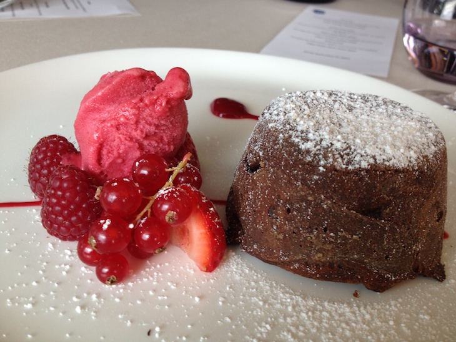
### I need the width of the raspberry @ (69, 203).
1.9 cm

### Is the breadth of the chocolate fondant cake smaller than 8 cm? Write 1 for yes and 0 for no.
1

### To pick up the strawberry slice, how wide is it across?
1.7 cm

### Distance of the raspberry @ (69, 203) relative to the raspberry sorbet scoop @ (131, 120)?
3.6 cm

